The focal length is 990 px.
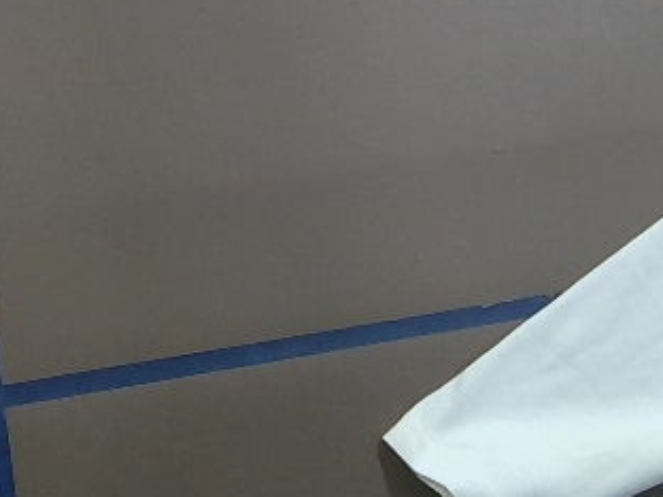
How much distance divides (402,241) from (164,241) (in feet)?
0.375

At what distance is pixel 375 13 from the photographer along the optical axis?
504 millimetres

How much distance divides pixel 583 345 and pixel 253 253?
0.540 feet

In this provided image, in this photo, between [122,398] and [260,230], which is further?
[260,230]

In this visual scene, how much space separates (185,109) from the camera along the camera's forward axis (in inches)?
18.61

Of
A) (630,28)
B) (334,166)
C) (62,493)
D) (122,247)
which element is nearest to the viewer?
(62,493)

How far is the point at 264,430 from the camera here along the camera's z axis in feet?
1.470

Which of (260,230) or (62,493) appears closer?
(62,493)

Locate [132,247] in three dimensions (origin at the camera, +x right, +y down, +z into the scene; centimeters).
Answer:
(-9.2, 0.0, 45.4)

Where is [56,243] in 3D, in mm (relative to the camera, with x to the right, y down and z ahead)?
(-126, -2, 447)

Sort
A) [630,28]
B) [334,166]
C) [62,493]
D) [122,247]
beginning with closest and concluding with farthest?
1. [62,493]
2. [122,247]
3. [334,166]
4. [630,28]

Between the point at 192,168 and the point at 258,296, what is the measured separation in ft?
0.225

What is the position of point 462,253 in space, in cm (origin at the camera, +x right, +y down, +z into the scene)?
(6.3, 0.3, 48.5)

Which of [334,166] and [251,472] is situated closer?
[251,472]

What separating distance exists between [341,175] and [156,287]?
0.105m

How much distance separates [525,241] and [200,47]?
185 mm

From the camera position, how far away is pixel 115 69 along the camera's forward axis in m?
0.470

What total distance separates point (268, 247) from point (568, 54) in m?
0.189

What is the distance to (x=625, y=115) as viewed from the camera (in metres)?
0.519

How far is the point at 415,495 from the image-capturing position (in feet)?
1.496

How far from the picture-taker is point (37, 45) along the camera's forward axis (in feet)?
1.525

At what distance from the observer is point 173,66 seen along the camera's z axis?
1.562 feet

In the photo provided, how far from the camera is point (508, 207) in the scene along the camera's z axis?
1.624 feet
